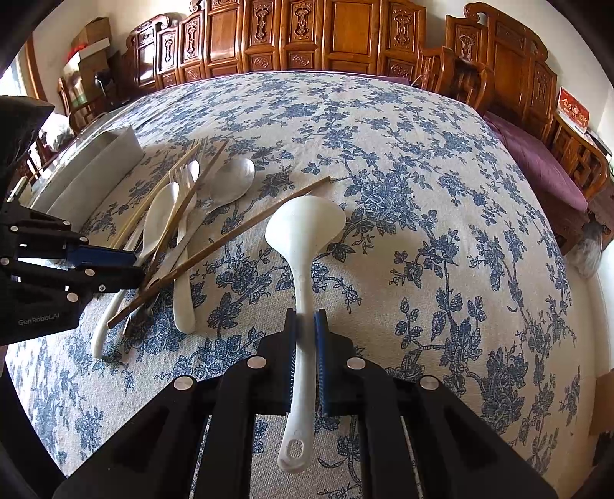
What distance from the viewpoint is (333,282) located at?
0.470ft

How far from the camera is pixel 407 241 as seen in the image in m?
0.159

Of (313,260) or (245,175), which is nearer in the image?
(313,260)

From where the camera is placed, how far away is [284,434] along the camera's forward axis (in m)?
0.095

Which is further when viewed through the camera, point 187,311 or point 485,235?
point 485,235

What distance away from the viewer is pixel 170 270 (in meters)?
0.149

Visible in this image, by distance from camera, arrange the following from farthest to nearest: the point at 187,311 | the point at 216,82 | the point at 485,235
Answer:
the point at 216,82 > the point at 485,235 > the point at 187,311

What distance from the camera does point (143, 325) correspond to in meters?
0.128

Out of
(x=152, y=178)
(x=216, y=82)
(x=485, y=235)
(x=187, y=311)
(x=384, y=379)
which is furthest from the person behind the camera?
(x=216, y=82)

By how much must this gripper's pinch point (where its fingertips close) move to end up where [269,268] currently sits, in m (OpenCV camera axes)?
(-0.024, -0.031, 0.021)

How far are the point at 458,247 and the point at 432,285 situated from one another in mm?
48

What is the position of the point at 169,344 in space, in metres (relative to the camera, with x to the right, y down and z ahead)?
(-0.085, 0.053, 0.122)

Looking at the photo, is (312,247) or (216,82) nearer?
(312,247)

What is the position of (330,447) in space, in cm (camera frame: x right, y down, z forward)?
(1.3, 9.5, 9.1)

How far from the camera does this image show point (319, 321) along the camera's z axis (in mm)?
107

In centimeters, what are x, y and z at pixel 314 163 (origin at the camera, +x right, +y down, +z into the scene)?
(0.8, -9.1, 21.2)

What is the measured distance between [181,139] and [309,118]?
7.21 inches

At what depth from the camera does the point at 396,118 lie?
28.2cm

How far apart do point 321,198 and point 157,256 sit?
130 mm

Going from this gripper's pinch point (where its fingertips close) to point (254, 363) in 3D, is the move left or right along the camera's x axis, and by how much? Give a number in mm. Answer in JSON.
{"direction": "left", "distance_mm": 19}

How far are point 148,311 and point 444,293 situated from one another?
0.655ft

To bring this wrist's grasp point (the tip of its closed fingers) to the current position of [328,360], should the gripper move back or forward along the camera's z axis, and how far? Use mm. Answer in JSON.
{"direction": "back", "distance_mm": 50}

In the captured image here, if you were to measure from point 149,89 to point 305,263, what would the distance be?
1930mm

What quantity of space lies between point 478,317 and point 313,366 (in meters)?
0.113

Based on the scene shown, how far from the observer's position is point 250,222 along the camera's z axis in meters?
0.173

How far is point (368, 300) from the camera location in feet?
0.445

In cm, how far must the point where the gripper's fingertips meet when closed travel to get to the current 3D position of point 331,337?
3.7
